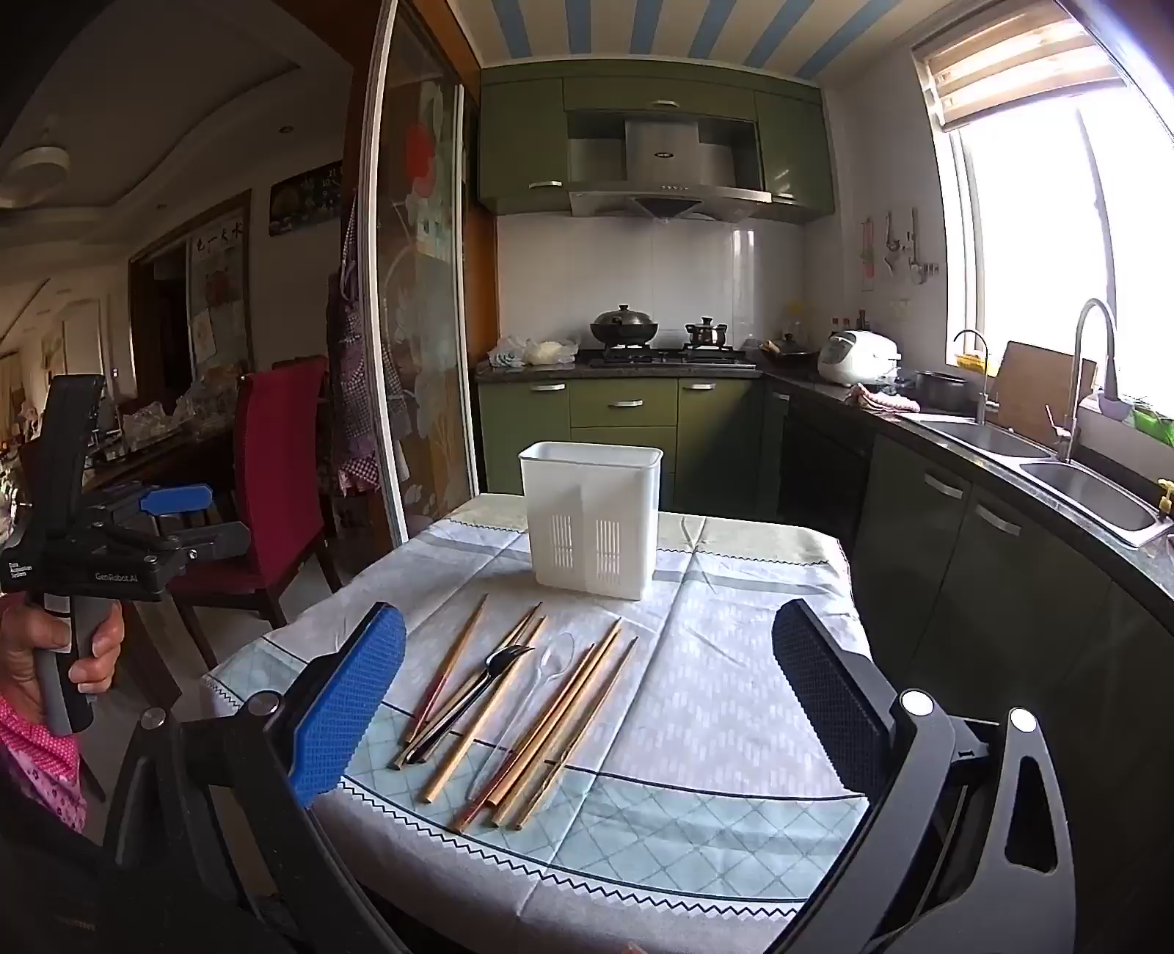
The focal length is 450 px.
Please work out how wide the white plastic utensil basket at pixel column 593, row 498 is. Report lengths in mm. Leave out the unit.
137
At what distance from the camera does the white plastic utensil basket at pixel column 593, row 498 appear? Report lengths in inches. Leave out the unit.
17.6
